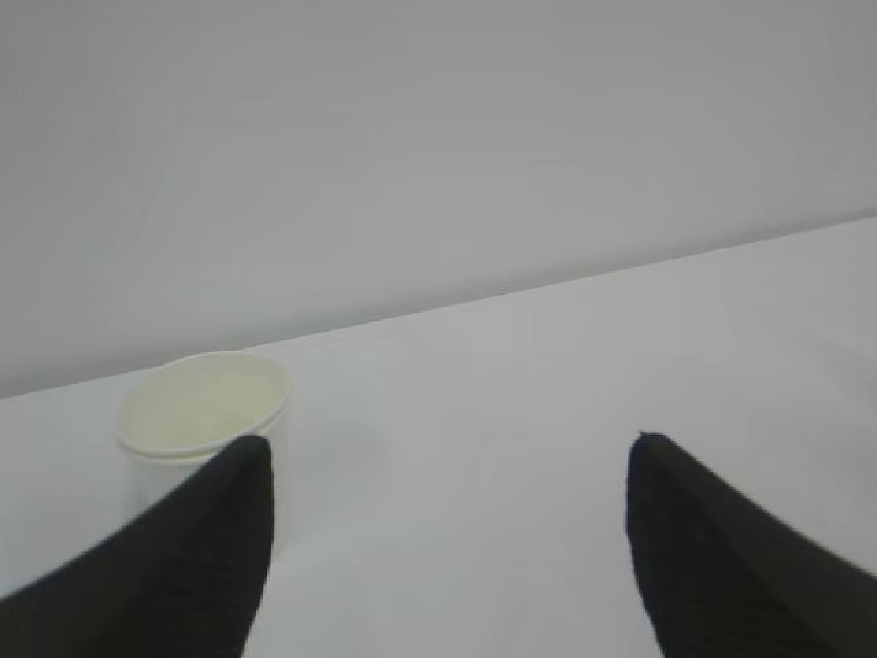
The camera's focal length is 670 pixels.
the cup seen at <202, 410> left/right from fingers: left: 111 mm
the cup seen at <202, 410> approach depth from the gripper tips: 170 mm
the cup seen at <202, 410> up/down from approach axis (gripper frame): down: 82 mm
